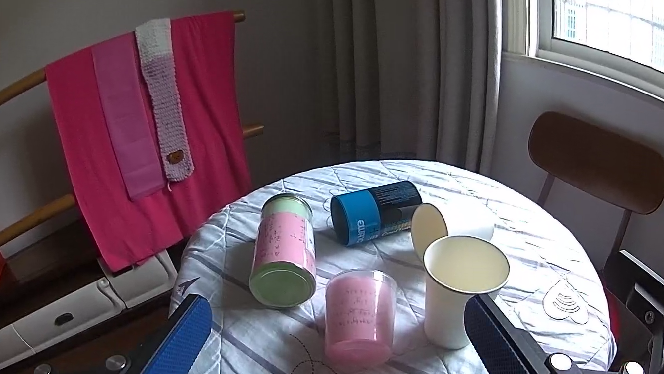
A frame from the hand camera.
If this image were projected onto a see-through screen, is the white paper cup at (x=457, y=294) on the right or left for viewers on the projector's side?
Right.

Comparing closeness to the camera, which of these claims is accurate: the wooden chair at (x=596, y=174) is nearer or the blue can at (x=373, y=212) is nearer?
The blue can is nearer.

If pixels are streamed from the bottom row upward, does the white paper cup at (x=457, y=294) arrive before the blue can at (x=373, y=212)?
Yes.

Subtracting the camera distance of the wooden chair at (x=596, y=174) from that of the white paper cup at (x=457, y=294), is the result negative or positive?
Negative.

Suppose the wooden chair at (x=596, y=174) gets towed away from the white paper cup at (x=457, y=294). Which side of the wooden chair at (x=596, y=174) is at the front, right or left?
Right.

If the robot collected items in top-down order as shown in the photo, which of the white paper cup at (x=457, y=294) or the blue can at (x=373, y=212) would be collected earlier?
The blue can.

